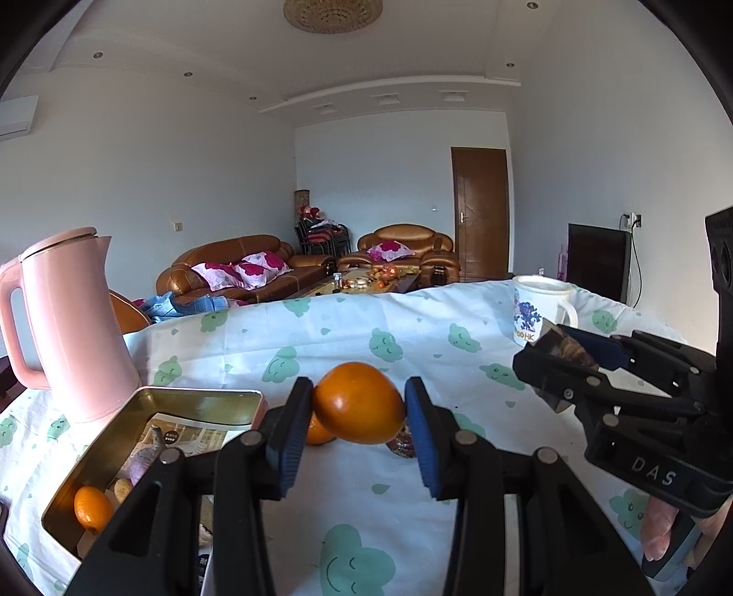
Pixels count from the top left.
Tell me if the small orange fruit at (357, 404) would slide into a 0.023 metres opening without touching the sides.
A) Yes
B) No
B)

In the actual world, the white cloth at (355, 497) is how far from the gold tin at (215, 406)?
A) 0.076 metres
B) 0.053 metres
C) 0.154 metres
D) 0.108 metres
C)

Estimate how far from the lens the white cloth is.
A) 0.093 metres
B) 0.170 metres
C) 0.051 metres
B)

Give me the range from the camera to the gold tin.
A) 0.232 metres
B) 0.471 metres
A)

